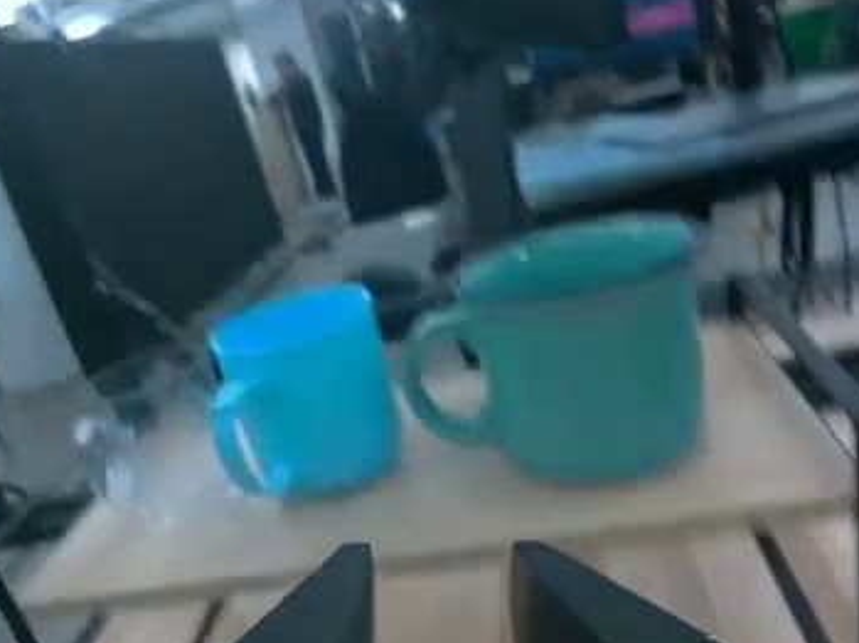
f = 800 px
In the photo, the handle at (463, 429) is found to the right of the gripper.
Compared with the fingertips, the teal mug at (572, 319) sits off to the side by 75 millimetres right.
With the gripper as reference, the blue mug at (303, 420) sits to the left.
The axial distance from the jaws to the handle at (463, 429) is 288 millimetres.
